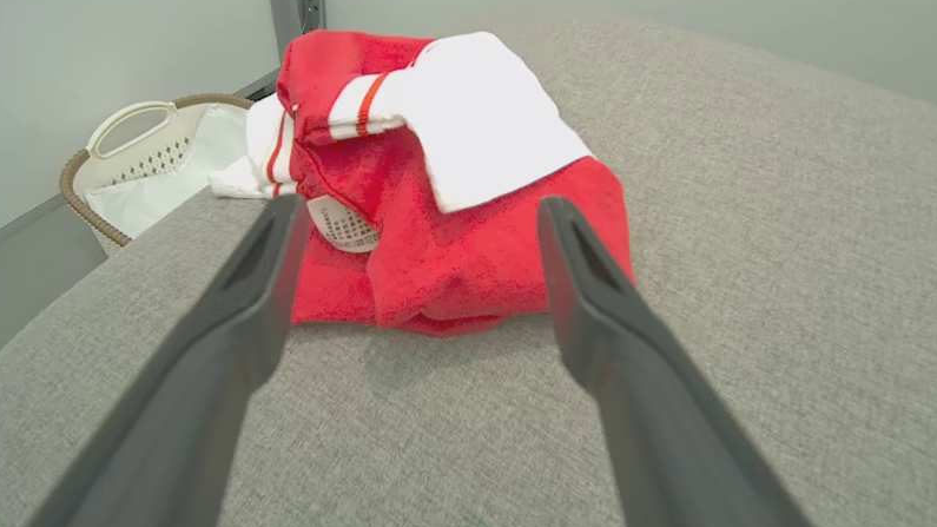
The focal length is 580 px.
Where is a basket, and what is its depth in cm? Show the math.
Position in the image: (149, 157)
Opposite edges: (110, 116), (171, 171)
Apparent size = √((171 − 110)² + (171 − 116)²) = 82 px
True size ≈ 9.4 cm
Depth = focal length × true size / apparent size = 580 × 9.4 / 82 = 66.5 cm
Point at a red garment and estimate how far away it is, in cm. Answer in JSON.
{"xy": [447, 277], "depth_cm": 17.9}
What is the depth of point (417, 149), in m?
0.192
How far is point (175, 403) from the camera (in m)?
0.065
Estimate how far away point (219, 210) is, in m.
0.279
